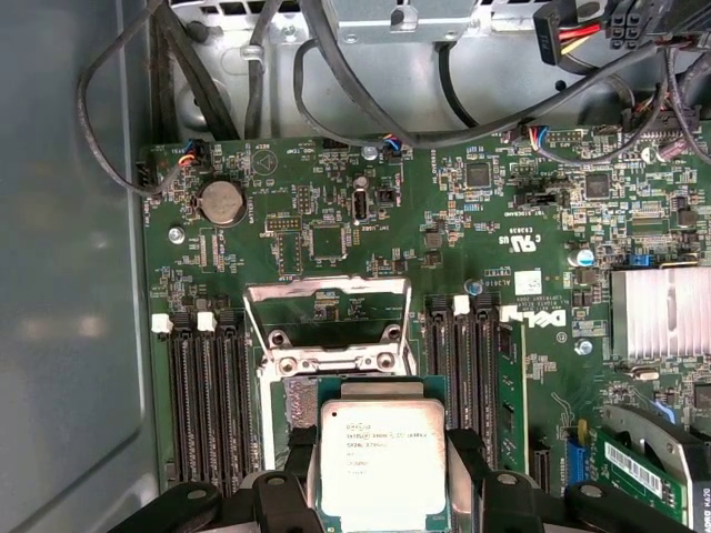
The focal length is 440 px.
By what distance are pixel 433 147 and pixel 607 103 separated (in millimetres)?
100

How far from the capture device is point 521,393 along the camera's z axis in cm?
18.3

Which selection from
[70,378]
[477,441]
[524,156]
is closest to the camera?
[477,441]

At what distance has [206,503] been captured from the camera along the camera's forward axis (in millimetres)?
97

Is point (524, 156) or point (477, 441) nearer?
point (477, 441)

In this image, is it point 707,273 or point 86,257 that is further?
point 707,273

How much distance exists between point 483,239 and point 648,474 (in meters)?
0.114

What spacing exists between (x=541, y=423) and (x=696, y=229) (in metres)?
0.122

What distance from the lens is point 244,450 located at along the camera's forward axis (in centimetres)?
21.3

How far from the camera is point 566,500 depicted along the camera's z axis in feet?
0.334

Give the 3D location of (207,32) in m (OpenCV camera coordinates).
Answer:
(-0.076, -0.123, 0.223)

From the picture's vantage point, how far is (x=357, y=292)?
0.694ft

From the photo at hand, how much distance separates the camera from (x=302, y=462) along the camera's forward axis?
0.123 meters

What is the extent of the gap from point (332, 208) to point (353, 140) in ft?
0.145

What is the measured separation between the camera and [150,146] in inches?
8.30

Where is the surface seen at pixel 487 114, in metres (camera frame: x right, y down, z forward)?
(0.067, -0.081, 0.224)

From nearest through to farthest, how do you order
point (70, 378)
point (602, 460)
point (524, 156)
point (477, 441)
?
1. point (477, 441)
2. point (70, 378)
3. point (602, 460)
4. point (524, 156)

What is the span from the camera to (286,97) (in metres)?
0.225

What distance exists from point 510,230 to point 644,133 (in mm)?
79

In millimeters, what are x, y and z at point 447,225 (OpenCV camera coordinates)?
(44, -23, 212)

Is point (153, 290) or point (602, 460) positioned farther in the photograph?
point (153, 290)

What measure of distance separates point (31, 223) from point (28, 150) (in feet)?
0.079

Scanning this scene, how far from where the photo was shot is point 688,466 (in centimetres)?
14.7
